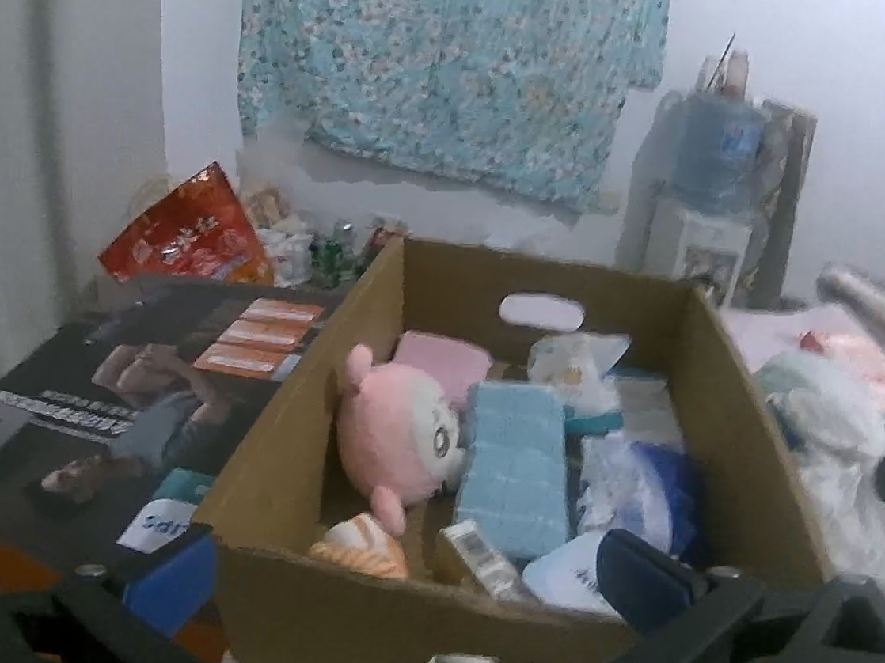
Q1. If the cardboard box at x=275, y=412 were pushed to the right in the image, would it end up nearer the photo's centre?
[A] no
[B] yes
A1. B

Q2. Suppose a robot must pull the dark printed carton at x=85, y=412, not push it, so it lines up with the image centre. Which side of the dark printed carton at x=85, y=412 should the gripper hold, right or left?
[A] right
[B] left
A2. A

